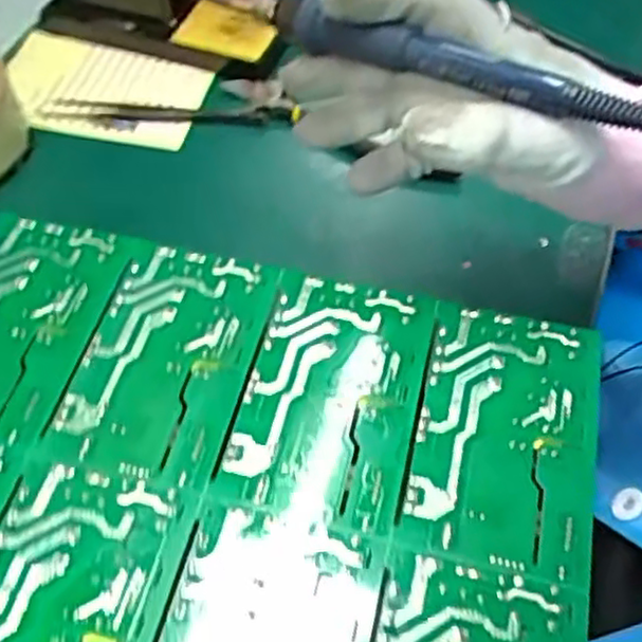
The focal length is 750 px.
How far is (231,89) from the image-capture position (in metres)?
0.462

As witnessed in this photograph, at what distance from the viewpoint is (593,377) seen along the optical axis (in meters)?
0.304

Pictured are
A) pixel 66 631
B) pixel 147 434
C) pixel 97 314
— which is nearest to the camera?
pixel 66 631

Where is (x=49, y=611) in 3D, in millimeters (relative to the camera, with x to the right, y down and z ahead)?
(-92, 99, 252)

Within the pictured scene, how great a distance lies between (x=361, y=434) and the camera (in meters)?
0.289

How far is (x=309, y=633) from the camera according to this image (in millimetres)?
249

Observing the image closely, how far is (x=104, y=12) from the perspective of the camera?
0.489 m

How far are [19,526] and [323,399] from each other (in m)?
0.122

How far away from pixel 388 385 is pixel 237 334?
0.220 ft

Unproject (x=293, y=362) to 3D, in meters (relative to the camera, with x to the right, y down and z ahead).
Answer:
(-0.011, 0.017, 0.307)

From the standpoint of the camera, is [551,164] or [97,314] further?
[97,314]

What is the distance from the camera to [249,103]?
45.1 cm

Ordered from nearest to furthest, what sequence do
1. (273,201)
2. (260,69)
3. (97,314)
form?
(97,314) < (273,201) < (260,69)

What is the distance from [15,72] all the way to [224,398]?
0.352 m

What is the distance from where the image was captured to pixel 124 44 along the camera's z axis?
0.483m

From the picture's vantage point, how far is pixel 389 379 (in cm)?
30.5

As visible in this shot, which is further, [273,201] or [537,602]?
[273,201]

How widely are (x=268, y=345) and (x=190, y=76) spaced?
242 mm

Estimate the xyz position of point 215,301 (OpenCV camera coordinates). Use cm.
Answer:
(-4.6, -0.8, 32.3)

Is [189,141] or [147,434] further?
[189,141]

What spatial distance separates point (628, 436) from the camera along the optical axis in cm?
45.0

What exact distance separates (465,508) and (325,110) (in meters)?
0.172

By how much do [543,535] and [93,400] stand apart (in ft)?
0.587
